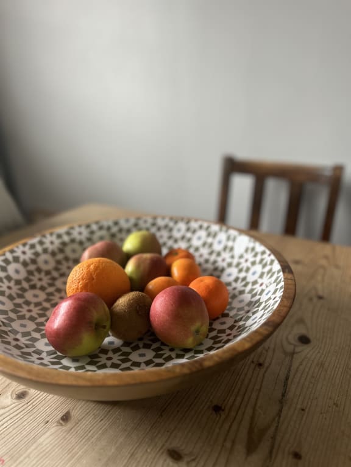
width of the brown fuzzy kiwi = 52mm
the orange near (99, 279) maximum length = 83mm
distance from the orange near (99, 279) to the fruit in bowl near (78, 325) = 89mm
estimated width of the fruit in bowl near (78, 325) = 70mm
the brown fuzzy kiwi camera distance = 616mm
